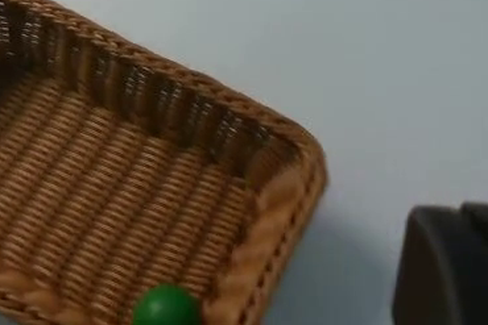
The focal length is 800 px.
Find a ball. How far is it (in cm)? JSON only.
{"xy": [165, 315], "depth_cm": 50.6}
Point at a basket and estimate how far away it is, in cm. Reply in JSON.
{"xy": [284, 204], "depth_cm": 51.9}
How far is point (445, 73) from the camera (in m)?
0.645
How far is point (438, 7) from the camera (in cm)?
67.8
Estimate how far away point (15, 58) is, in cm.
63.2
